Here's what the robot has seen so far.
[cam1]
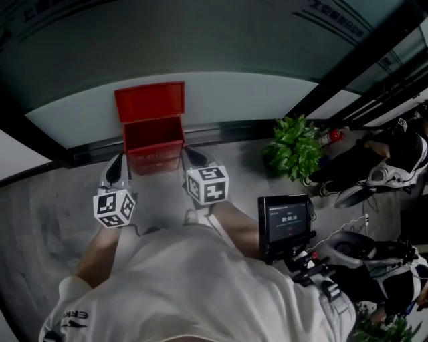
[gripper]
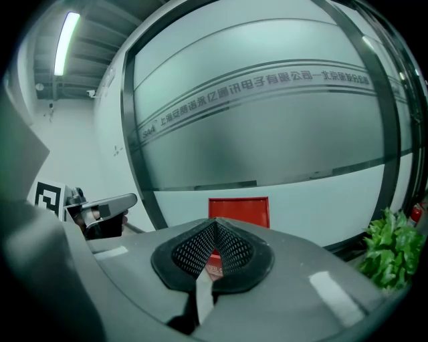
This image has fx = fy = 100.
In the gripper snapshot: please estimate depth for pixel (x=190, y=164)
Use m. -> 0.630m.
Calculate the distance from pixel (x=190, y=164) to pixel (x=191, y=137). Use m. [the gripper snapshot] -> 0.167m.
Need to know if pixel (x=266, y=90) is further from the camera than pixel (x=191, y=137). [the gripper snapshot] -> No.
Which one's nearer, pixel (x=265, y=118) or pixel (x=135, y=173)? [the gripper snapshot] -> Pixel (x=265, y=118).
